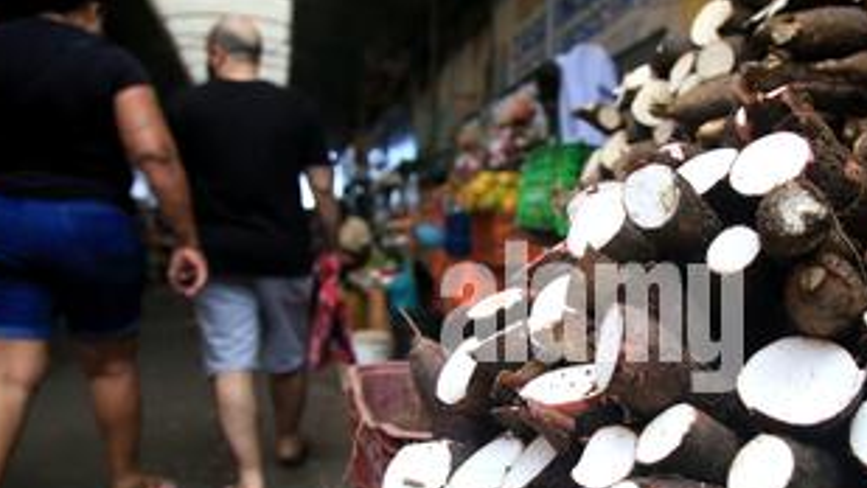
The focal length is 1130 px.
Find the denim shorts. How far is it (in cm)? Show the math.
Location: (253, 323)
Opposite edges: (200, 329), (310, 318)
Span in the image = √((310 - 200)² + (329 - 318)²) = 111 px
Real span ≈ 38.0 cm
Depth = focal length × real span / span in the image = 1130 × 38.0 / 111 = 386.8 cm
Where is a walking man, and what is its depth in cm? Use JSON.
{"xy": [256, 242], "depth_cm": 382.3}
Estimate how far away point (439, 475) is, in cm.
193.3
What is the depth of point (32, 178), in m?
3.232
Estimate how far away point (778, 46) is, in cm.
264.9
